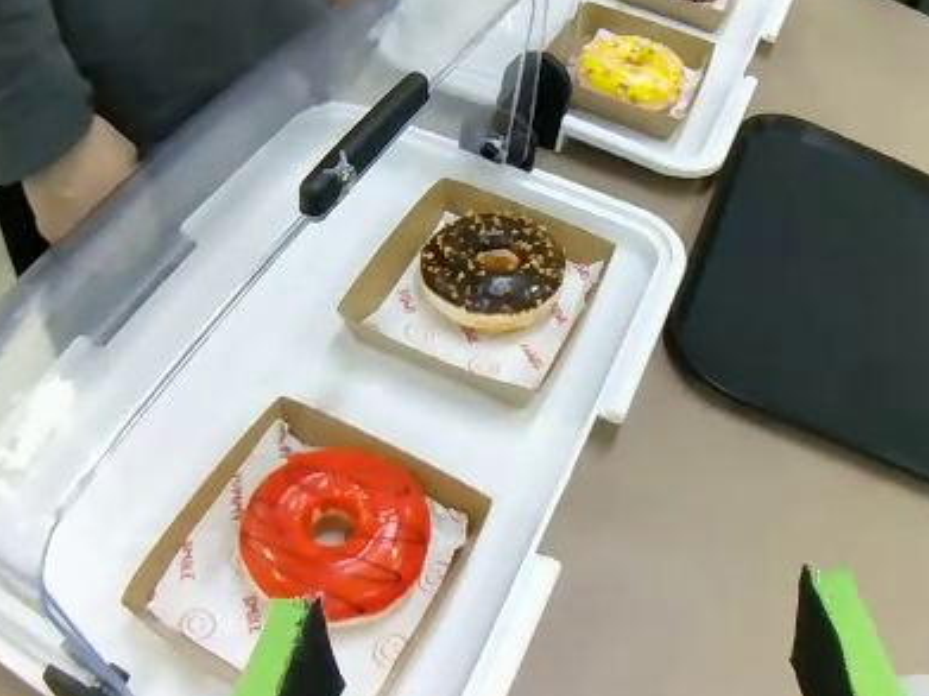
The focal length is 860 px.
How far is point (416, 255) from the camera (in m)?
0.566
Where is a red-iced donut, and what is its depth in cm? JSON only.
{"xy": [343, 492], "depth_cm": 42.0}
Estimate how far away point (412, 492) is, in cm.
43.1
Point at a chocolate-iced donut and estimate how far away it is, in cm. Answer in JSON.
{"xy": [493, 267], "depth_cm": 54.1}
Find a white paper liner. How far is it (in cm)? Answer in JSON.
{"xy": [207, 599], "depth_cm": 40.1}
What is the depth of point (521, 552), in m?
0.444
